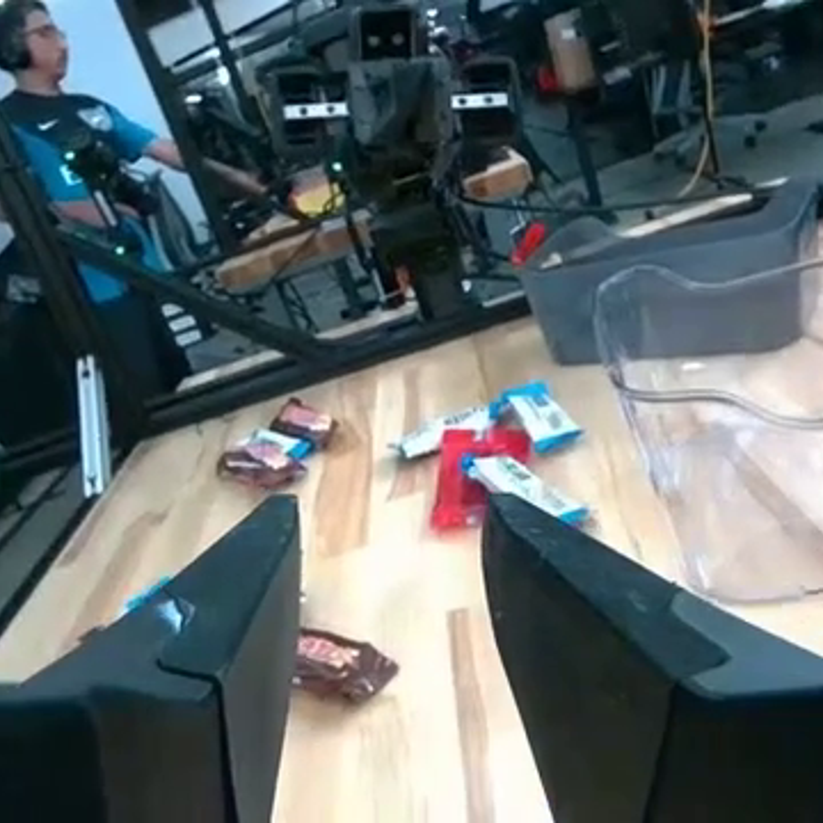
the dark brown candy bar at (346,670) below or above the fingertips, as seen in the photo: Below.
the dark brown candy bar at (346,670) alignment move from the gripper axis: 0.7cm left, 17.6cm down.
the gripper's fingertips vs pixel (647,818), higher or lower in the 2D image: Higher.
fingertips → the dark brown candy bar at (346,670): 25.2cm.
